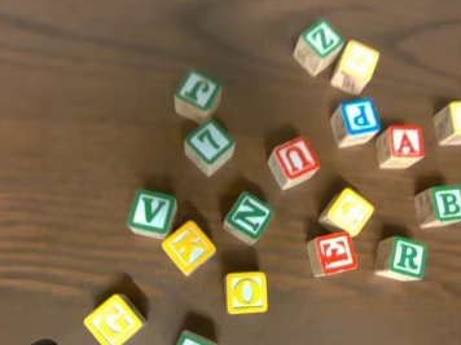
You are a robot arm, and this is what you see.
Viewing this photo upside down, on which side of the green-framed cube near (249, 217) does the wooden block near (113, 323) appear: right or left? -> Right
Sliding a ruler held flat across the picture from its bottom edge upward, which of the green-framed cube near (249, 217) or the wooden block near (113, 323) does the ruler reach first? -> The wooden block
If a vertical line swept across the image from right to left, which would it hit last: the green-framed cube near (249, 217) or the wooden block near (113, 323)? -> The wooden block
